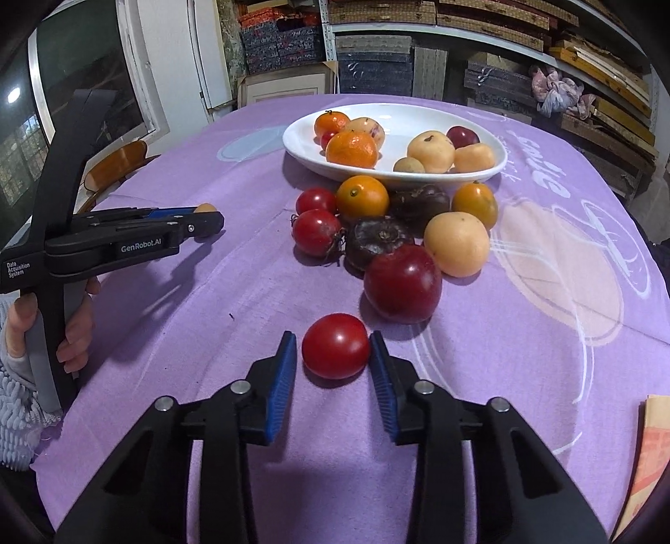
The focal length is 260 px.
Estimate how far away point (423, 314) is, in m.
0.118
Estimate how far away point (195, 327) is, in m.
0.148
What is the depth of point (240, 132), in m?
0.427
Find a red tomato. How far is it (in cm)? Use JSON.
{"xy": [335, 346], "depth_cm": 10.7}
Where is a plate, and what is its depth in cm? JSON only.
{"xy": [411, 117], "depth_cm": 32.1}
